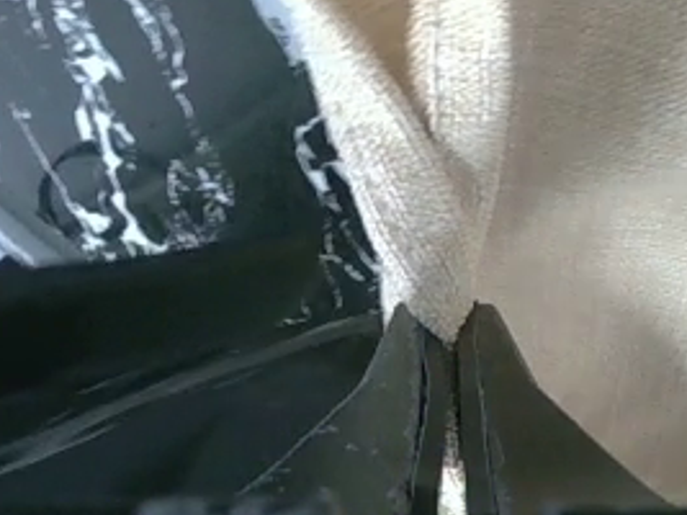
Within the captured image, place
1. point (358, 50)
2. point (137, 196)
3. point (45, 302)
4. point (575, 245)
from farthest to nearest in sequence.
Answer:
point (137, 196) → point (45, 302) → point (575, 245) → point (358, 50)

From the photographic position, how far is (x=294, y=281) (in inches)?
8.71

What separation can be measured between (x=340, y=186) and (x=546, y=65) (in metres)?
0.099

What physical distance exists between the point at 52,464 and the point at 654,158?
104 mm

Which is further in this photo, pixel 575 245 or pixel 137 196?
pixel 137 196

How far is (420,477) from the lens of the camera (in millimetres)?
83

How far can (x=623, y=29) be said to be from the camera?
0.138 metres

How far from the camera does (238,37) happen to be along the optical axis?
0.748 feet

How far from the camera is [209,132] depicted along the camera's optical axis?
266 mm

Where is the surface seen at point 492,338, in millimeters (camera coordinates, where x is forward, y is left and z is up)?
(121, -18, -10)

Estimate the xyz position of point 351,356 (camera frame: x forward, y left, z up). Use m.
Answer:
(0.182, -0.002, -0.017)

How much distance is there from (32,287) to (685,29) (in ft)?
0.431

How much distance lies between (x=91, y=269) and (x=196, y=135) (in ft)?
0.242

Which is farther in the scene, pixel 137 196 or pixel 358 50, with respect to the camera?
pixel 137 196

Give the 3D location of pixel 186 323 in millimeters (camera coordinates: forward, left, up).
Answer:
(214, 32, -13)

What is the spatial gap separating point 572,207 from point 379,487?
0.097 meters

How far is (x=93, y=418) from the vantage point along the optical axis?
0.169 m

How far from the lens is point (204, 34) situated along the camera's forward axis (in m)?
0.237

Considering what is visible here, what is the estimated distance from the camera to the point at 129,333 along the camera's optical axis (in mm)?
209

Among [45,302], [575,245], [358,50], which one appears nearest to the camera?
[358,50]

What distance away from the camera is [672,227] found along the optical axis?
161 millimetres
